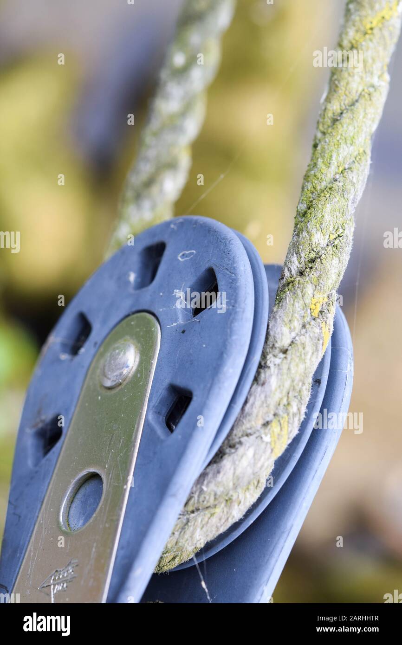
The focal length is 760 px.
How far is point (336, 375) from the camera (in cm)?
14.3
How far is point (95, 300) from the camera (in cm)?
17.0
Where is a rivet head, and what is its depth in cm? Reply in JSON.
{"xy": [119, 364], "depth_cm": 14.6}
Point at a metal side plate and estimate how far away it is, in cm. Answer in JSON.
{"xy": [94, 472], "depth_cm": 13.9}
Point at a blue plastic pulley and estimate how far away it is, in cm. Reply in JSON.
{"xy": [279, 502], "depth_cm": 13.9}
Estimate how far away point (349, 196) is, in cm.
14.8
